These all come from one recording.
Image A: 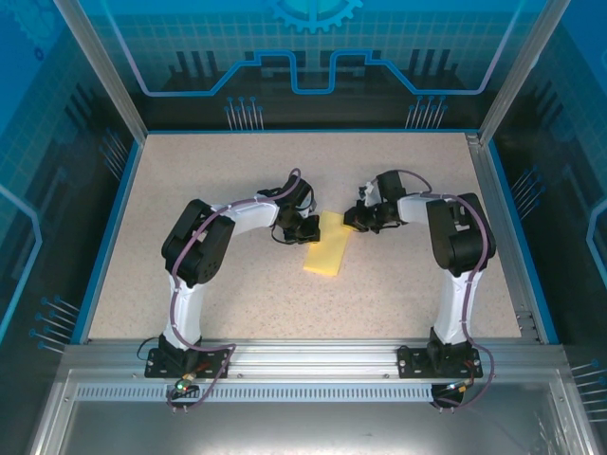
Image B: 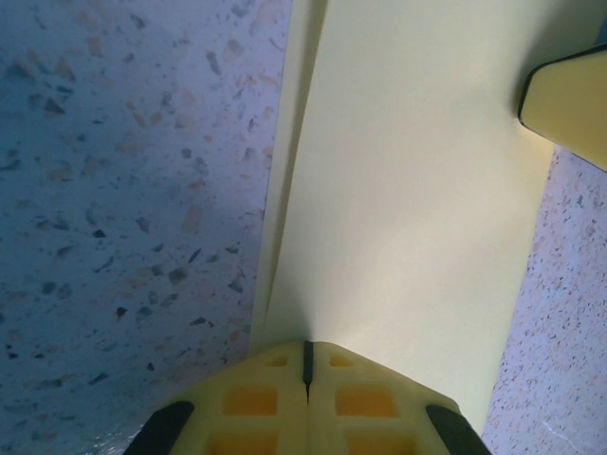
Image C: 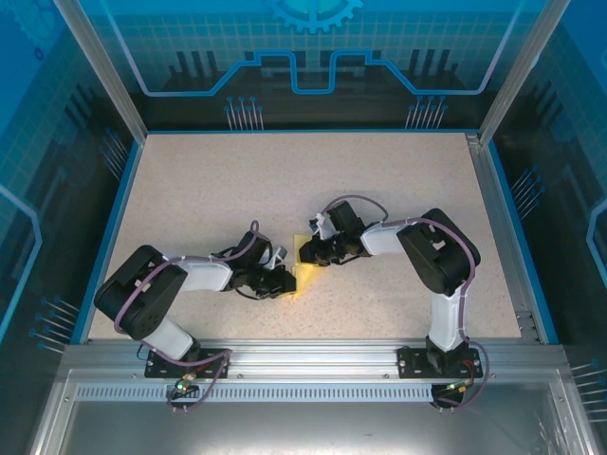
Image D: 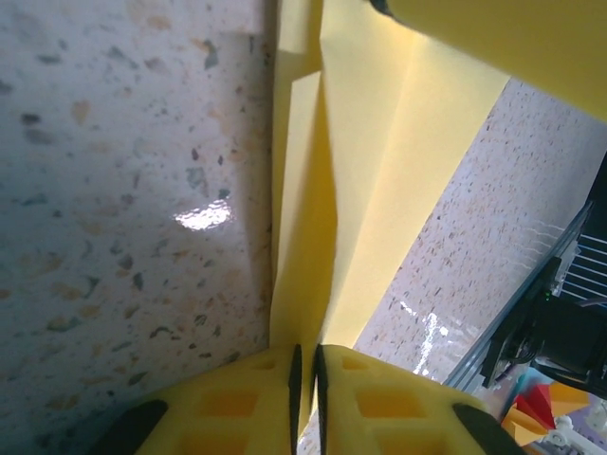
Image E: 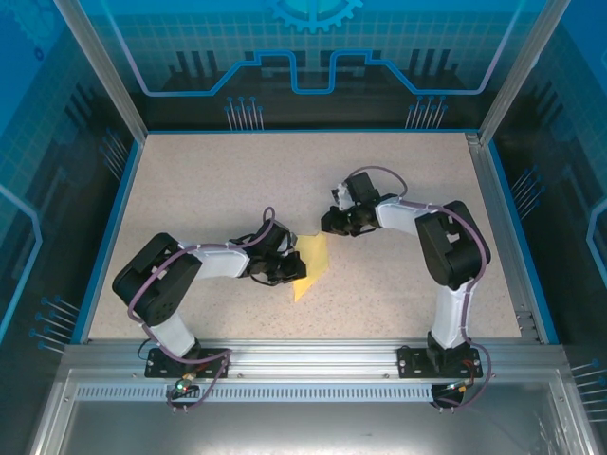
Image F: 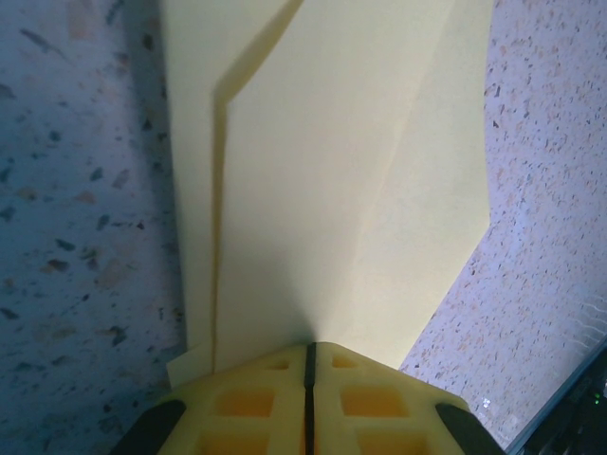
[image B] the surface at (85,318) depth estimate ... 65 millimeters
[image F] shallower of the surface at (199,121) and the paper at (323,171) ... the surface at (199,121)
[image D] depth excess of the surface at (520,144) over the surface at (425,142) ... 75 millimeters
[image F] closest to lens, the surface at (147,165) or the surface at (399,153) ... the surface at (147,165)
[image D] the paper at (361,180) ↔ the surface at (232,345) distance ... 46 millimeters
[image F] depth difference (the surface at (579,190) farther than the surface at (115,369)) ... 125 millimeters
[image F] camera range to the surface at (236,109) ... 64 millimeters
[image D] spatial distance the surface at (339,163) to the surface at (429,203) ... 57 millimeters
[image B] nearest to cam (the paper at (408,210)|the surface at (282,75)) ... the surface at (282,75)
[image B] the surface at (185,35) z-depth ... 59 millimeters
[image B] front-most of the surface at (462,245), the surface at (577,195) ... the surface at (462,245)
